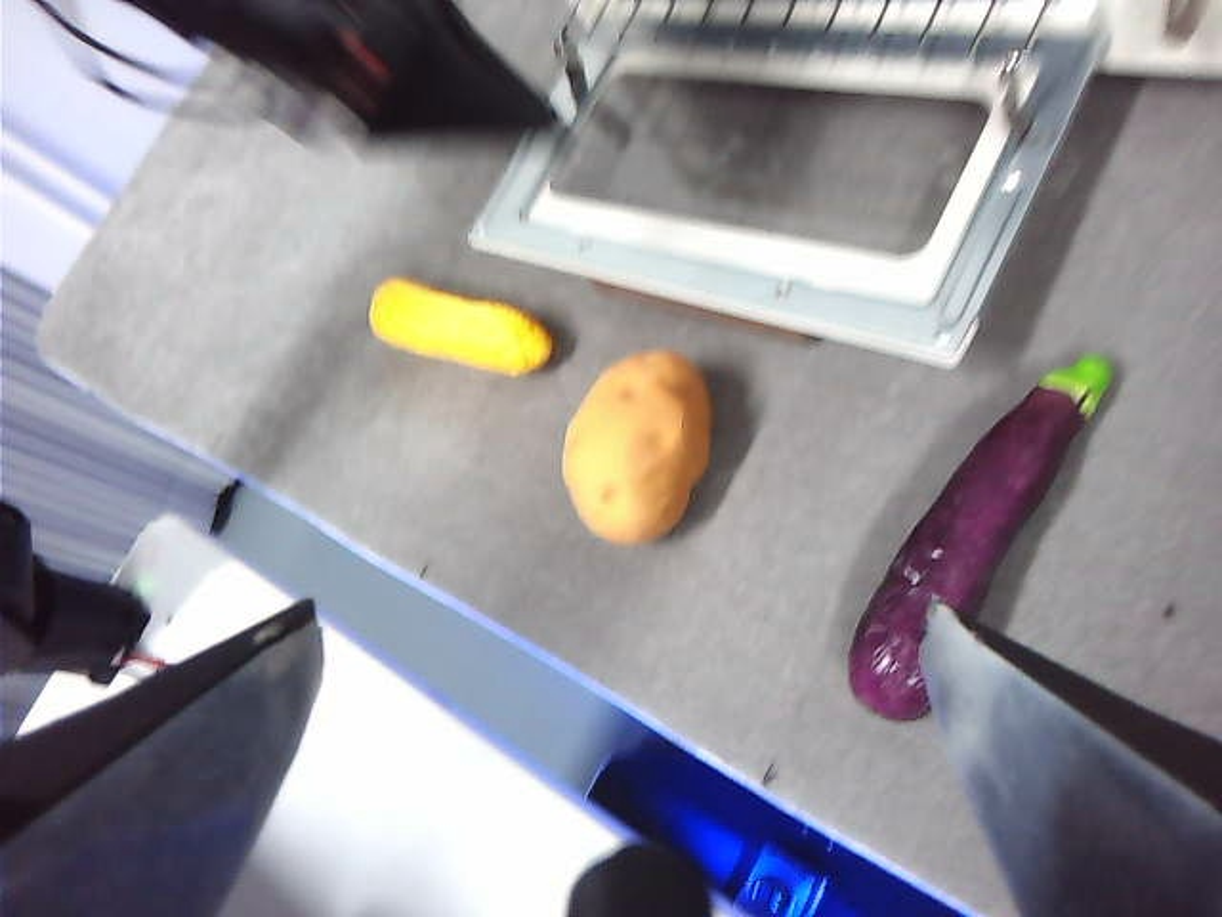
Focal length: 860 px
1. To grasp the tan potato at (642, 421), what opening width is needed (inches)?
My estimate is 2.6 inches.
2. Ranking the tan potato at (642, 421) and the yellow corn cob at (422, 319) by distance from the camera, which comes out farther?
The yellow corn cob is more distant.
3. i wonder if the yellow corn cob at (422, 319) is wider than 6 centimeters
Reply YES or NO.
NO
